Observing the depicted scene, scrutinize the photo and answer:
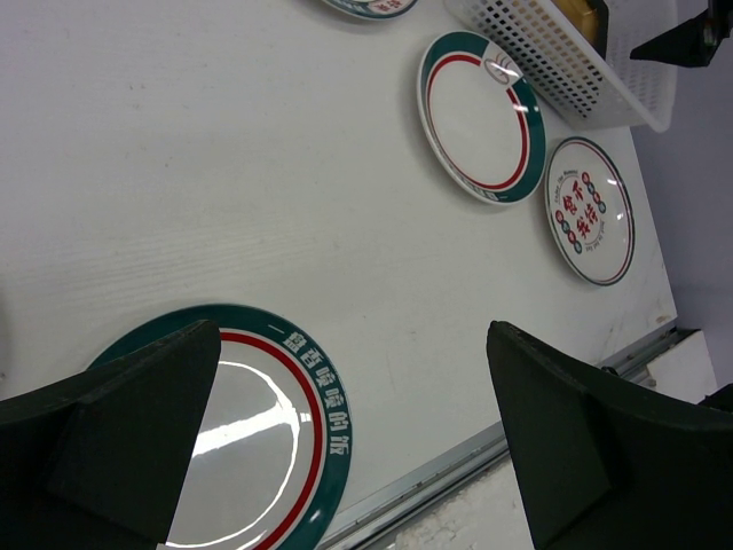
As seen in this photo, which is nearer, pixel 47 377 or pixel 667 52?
pixel 47 377

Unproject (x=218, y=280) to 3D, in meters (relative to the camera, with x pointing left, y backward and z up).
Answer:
(0.109, -0.321, 0.001)

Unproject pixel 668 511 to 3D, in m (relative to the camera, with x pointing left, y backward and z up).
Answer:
(-0.043, -0.064, -0.033)

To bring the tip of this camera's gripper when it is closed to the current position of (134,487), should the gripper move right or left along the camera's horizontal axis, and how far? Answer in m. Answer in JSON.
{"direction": "left", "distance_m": 0.045}

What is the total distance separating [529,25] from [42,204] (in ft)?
1.56

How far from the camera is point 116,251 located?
0.29 m

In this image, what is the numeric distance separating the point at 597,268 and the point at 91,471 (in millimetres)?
612

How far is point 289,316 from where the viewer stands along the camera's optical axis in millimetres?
347

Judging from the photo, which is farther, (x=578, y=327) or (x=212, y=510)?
(x=578, y=327)

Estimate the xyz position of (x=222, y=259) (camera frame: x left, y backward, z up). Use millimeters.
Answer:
(107, -325, 16)

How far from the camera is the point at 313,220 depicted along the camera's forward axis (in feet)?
1.21

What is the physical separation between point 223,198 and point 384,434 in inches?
9.11

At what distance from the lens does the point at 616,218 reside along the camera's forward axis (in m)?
0.63

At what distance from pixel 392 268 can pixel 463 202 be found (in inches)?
4.82

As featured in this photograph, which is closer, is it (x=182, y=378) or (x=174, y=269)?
(x=182, y=378)

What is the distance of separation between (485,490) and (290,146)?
36.4 cm

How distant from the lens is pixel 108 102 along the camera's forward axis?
29.7 cm

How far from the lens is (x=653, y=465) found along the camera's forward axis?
0.06 meters

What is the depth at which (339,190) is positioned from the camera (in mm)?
387

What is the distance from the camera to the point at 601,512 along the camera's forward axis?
7.9 cm

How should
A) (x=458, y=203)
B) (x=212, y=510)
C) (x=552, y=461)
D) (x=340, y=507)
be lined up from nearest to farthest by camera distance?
1. (x=552, y=461)
2. (x=212, y=510)
3. (x=340, y=507)
4. (x=458, y=203)

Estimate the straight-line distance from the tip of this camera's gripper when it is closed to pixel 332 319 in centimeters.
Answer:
22.0

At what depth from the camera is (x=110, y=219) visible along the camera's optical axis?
0.29m

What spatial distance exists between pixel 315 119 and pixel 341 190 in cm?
6.5

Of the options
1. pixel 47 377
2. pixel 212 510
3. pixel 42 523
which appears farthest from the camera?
pixel 212 510

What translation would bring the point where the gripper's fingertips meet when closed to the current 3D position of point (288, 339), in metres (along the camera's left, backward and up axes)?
(0.053, -0.177, -0.026)

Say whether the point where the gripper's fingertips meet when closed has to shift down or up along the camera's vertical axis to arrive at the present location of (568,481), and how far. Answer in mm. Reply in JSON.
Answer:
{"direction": "down", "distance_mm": 25}
